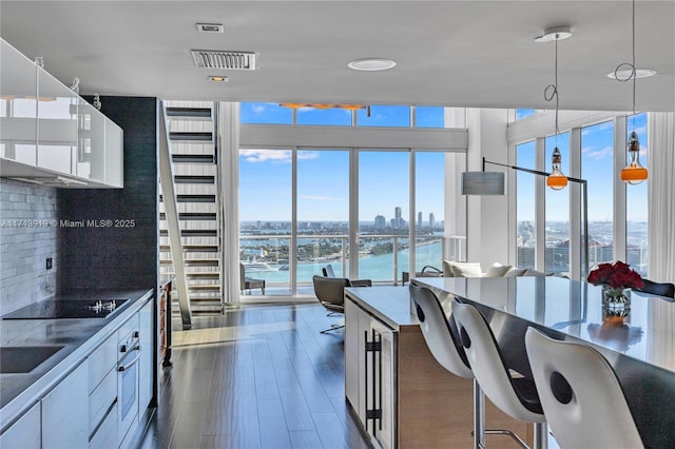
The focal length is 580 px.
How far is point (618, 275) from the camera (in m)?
2.576
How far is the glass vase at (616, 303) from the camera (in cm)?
254.9
